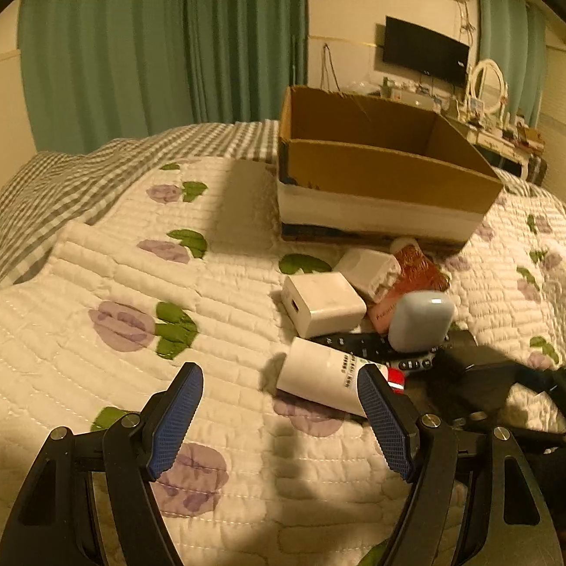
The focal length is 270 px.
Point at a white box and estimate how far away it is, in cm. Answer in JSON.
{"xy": [321, 303], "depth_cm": 19.2}
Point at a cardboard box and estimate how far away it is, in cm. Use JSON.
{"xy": [372, 166], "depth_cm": 17.8}
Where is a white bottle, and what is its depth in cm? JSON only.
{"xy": [318, 374], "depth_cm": 15.0}
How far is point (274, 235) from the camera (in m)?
0.26
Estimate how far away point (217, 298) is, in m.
0.19
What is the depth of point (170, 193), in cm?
27.9
